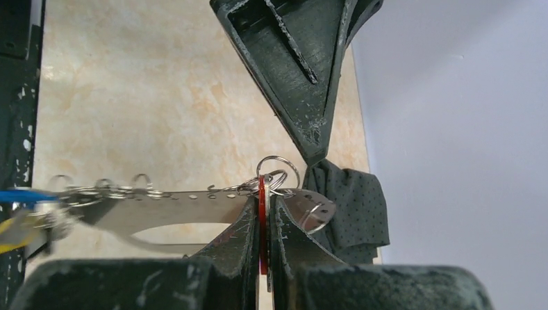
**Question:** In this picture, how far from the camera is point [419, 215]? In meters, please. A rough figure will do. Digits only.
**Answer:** 0.72

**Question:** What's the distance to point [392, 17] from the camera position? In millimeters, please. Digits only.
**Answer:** 817

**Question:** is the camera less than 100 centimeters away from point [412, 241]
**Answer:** Yes.

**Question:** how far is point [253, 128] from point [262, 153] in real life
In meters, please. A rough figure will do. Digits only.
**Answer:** 0.05

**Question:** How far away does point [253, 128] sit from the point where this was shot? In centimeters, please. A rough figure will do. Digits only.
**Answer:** 55

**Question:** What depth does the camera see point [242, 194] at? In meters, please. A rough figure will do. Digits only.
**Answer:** 0.15

